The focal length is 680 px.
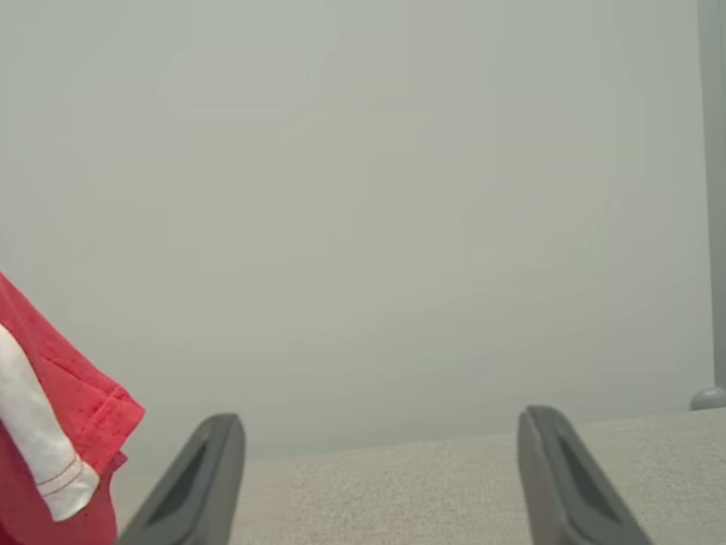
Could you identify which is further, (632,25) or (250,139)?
(250,139)

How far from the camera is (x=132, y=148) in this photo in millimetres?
762

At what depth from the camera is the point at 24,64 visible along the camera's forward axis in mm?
757

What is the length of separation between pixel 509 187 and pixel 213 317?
36.4cm

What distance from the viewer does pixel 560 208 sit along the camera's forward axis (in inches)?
27.55

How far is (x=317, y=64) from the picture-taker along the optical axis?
706mm

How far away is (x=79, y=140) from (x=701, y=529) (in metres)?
0.71

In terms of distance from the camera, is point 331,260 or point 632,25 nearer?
point 632,25

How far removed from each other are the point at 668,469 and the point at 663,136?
0.39m

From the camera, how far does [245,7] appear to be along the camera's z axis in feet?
2.31

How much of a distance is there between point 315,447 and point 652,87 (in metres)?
0.53

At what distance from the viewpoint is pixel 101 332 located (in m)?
0.83

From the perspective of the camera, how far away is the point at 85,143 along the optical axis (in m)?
0.77

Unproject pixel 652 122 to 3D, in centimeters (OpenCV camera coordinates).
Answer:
(27.3, -14.0, 66.5)

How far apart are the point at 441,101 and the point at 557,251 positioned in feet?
0.62

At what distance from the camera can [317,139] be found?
0.72 meters

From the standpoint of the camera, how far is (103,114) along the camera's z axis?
757 mm

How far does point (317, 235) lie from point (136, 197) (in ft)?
0.68

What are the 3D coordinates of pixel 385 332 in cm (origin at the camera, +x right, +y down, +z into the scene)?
(2.4, 7.0, 76.7)

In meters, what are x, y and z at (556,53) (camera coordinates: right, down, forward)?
(0.180, -0.201, 0.665)
